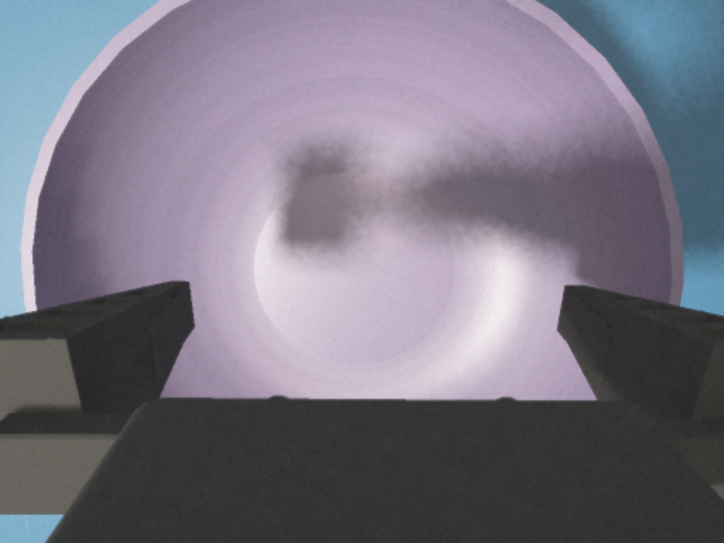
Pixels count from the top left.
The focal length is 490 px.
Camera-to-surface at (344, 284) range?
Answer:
around 17cm
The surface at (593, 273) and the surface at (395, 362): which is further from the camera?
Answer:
the surface at (395, 362)
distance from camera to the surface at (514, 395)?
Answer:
around 17cm
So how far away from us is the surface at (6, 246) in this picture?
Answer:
around 18cm
